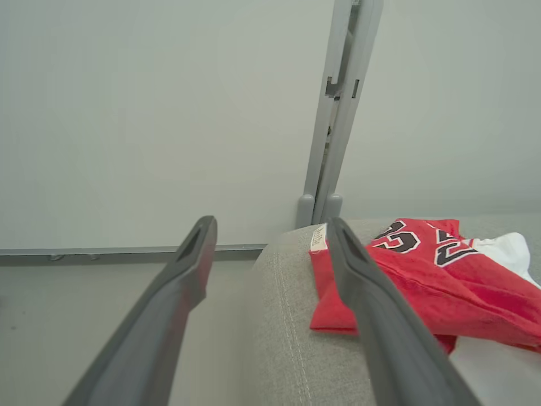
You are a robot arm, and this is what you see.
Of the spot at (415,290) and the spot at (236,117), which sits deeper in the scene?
The spot at (236,117).
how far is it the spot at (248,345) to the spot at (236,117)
40.4 centimetres.
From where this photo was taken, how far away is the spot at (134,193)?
60.5 centimetres.
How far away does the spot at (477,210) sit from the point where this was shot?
75.3 centimetres.
